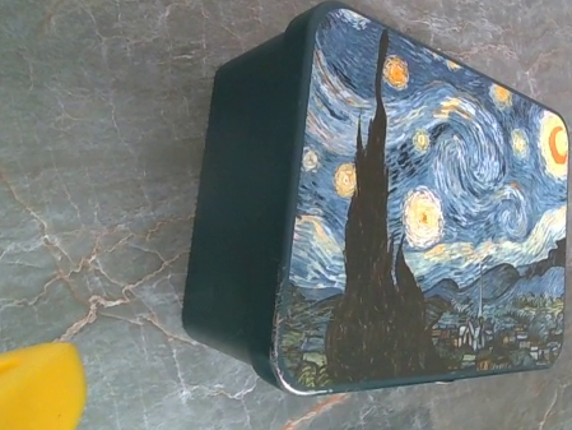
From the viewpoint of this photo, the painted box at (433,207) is 19 cm away.
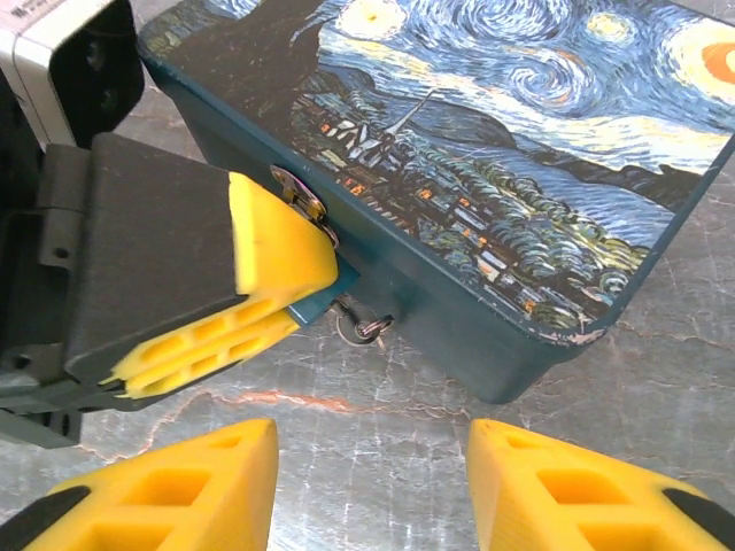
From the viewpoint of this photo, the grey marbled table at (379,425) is 19 cm away.
